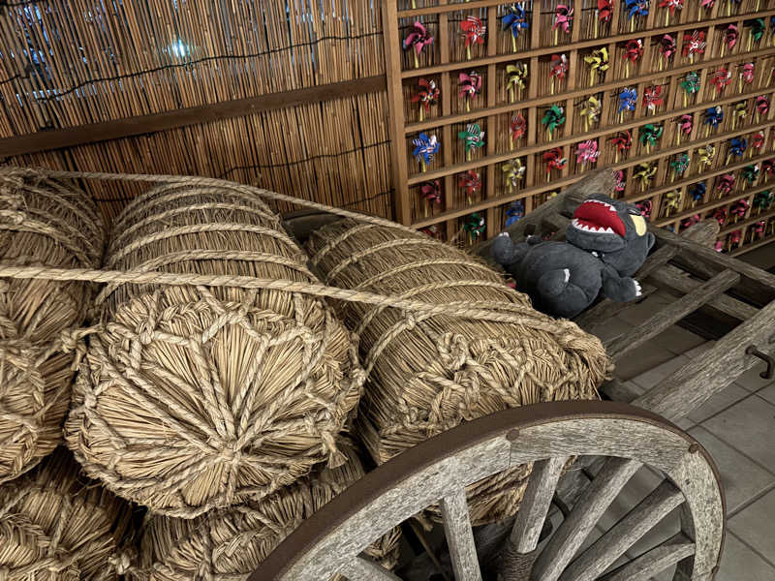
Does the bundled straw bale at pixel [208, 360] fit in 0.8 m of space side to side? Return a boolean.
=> true
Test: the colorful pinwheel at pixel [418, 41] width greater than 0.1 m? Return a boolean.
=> false
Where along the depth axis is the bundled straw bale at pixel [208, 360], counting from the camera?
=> ~1.0 m
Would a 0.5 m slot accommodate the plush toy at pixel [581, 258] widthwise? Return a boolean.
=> true
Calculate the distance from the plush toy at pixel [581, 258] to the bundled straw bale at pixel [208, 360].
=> ~1.0 m
